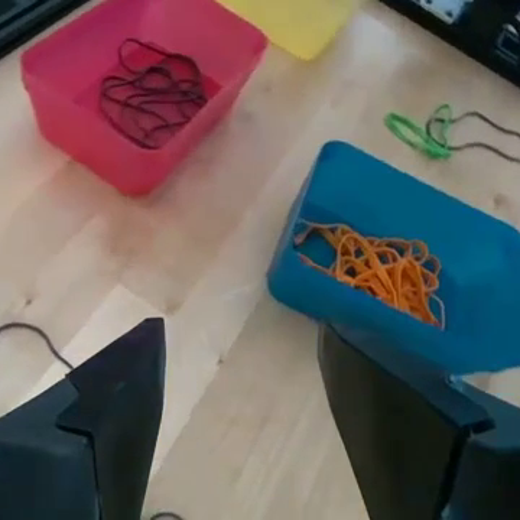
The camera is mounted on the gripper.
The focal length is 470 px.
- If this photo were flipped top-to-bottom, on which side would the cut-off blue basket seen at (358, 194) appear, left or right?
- right
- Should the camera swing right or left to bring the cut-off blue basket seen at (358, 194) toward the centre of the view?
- right
